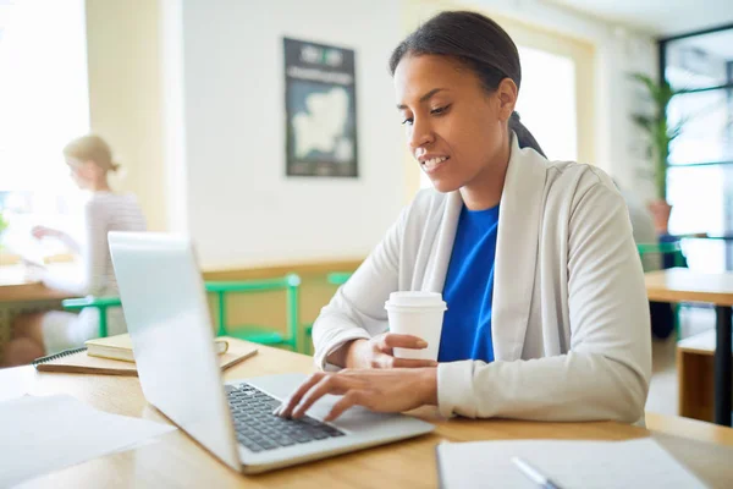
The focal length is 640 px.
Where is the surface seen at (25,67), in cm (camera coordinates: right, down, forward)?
(-171, -89, 323)

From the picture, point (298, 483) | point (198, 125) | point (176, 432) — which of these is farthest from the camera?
point (198, 125)

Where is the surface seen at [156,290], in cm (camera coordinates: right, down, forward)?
(-24, 5, 75)

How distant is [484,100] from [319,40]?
2.96 m

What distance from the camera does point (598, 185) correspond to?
1123 mm

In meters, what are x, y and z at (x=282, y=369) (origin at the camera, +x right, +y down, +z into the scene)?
(-0.16, 0.23, 1.20)

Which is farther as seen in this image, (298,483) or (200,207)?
(200,207)

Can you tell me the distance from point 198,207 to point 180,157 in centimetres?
28

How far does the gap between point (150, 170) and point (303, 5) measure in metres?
1.37

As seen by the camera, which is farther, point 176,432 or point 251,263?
point 251,263

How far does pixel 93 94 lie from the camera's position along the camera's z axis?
10.9ft

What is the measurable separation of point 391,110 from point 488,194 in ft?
10.3

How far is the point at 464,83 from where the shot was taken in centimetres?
120

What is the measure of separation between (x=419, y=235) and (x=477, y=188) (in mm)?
179

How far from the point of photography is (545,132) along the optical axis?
19.9ft

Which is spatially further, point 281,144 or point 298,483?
point 281,144

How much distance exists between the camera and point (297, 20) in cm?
388

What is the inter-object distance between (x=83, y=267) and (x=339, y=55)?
209 centimetres

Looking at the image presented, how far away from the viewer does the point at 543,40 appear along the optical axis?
19.9 ft

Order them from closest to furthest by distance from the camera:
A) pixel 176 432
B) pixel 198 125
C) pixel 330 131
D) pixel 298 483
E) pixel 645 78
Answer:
1. pixel 298 483
2. pixel 176 432
3. pixel 198 125
4. pixel 330 131
5. pixel 645 78

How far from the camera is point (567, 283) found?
3.67ft

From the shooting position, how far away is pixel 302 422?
2.68 ft

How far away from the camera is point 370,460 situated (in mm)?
721
